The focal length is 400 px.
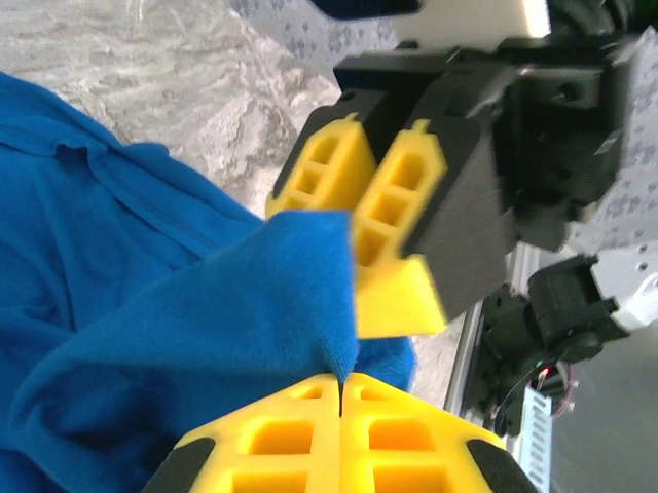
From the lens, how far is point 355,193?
0.134m

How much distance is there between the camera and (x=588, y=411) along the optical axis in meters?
0.495

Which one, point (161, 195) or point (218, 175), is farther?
point (218, 175)

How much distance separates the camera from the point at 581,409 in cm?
49.0

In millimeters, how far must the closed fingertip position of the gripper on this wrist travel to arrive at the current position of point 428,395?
341

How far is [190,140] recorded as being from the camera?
0.438 meters

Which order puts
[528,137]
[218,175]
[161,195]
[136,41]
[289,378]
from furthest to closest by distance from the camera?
[136,41]
[218,175]
[161,195]
[528,137]
[289,378]

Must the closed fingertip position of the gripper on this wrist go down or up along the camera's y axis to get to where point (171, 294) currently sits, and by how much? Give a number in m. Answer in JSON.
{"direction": "up", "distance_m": 0.022}

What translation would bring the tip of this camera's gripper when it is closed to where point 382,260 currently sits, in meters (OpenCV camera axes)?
(0.011, -0.032, 0.010)

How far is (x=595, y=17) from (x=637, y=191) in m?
0.592

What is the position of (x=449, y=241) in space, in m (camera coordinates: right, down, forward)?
(0.030, -0.001, 0.105)

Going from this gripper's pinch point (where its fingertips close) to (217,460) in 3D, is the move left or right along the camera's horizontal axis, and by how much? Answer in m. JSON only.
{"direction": "left", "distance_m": 0.018}

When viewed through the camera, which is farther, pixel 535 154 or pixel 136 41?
pixel 136 41

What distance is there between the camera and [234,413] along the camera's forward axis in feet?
0.237

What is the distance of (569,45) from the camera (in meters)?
0.106

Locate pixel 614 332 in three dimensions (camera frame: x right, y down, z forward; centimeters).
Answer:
(25.0, 7.6, 35.6)

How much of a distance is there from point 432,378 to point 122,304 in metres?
0.298

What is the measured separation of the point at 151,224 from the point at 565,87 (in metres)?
0.317

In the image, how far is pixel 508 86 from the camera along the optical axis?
10.6 cm

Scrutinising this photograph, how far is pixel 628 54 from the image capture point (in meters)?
0.099

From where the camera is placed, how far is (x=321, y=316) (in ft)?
0.299

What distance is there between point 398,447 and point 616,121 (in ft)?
0.330

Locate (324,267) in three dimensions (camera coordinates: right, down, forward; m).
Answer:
(-0.002, 0.005, 0.095)

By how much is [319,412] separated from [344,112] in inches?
3.87

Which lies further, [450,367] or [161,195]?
[450,367]

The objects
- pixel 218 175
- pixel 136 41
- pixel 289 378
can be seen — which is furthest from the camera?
pixel 136 41

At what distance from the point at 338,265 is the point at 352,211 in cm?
4.2
